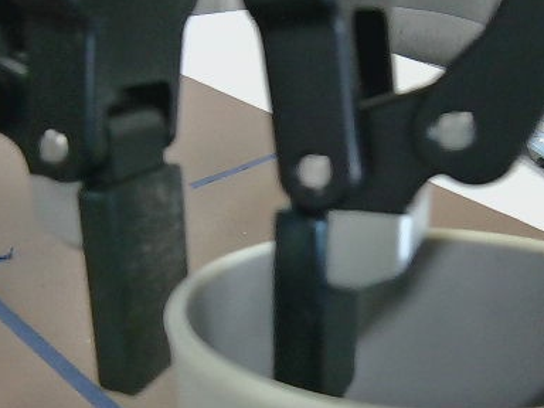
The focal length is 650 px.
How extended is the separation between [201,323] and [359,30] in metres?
0.06

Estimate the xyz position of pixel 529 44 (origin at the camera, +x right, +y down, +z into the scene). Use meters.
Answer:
(0.036, -0.022, 0.088)

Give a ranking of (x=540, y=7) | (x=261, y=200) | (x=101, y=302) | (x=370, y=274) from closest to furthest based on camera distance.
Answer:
1. (x=540, y=7)
2. (x=370, y=274)
3. (x=101, y=302)
4. (x=261, y=200)

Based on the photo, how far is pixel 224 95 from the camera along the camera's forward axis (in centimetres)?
83.7

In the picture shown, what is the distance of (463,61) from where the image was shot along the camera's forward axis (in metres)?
0.09

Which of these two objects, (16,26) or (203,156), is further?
(203,156)

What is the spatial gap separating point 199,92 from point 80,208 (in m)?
0.73

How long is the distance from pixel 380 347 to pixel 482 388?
0.078ft

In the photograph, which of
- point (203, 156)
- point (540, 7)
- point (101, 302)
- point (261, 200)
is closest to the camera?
point (540, 7)

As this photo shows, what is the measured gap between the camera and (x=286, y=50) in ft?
0.33

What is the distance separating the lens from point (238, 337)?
131mm

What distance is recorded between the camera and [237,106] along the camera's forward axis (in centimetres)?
80.6

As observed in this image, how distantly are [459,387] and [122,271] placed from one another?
0.252ft

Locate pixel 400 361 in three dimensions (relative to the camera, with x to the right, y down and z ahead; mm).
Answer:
(28, 35, 144)

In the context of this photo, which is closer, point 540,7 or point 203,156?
point 540,7

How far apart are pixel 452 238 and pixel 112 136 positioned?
7.4 cm

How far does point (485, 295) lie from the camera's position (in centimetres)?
13.8

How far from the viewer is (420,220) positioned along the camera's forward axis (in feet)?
0.36

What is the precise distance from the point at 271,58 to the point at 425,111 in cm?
2.5

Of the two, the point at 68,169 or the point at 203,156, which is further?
the point at 203,156

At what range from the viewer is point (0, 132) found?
12.4cm

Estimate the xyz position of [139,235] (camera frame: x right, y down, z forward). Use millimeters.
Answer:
(-25, 6, 126)

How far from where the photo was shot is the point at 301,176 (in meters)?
0.11
